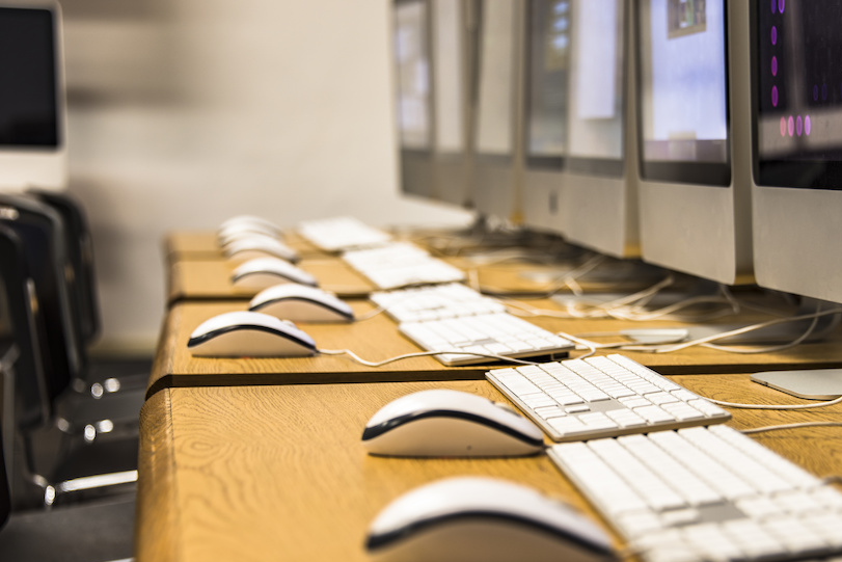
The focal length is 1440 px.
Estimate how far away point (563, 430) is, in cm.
80.8
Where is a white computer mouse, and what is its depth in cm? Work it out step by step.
Pixel: (485, 531)
Edge pixels: (371, 525), (607, 535)
Apparent size = sqrt((607 - 371)^2 + (535 - 525)^2) = 236 px
Actual size: about 10.8 cm
Depth = focal length * actual size / apparent size = 1440 * 10.8 / 236 = 65.9 cm
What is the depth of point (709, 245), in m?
1.092
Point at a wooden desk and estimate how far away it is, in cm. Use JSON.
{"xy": [430, 369], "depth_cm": 98.5}
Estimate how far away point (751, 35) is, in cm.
101.7
